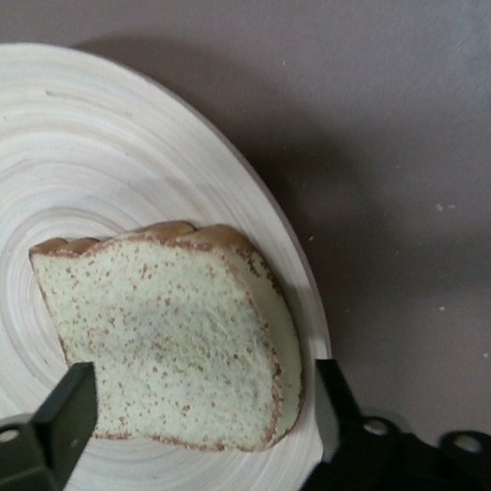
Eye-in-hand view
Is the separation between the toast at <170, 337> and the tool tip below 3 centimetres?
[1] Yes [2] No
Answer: [2]
